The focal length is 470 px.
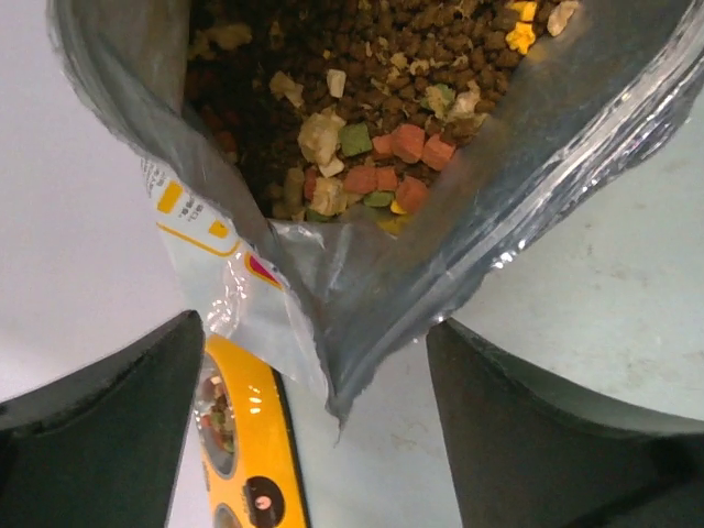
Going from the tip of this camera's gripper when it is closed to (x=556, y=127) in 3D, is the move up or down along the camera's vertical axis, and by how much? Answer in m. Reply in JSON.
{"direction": "up", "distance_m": 0.058}

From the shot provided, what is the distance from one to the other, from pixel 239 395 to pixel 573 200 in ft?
1.319

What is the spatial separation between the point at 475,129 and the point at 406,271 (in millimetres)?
81

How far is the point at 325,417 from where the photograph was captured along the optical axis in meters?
0.403

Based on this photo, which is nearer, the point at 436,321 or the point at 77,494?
the point at 77,494

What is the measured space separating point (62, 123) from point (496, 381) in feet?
2.402

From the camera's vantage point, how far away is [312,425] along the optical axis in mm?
422

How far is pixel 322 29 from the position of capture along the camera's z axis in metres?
0.220

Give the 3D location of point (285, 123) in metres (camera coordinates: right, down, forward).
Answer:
(-0.034, -0.071, 0.238)

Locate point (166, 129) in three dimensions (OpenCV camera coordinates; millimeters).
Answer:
(-49, -35, 120)

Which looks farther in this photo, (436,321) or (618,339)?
(618,339)

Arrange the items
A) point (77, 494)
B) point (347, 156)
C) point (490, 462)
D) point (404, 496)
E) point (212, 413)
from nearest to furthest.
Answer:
point (77, 494)
point (490, 462)
point (347, 156)
point (404, 496)
point (212, 413)

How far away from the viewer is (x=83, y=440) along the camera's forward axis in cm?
7.2

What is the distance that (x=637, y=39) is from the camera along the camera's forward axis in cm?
13.3

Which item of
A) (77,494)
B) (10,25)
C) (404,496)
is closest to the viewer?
(77,494)

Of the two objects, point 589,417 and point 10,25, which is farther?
point 10,25

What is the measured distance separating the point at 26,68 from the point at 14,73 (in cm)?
1.7

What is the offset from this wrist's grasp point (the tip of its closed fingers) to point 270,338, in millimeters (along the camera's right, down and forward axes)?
(-21, 13, 45)

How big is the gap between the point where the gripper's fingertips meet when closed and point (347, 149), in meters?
0.112

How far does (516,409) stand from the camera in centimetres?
8.4

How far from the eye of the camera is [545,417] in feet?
0.243

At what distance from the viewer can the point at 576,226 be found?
8.20 inches

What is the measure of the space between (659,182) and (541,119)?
0.064 m

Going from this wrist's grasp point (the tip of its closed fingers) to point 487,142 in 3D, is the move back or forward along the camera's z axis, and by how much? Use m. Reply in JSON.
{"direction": "forward", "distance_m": 0.032}

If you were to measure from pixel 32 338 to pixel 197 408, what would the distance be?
24.1 cm

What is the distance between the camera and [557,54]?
6.67 inches

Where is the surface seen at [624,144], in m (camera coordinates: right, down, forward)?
(0.069, -0.030, 0.124)
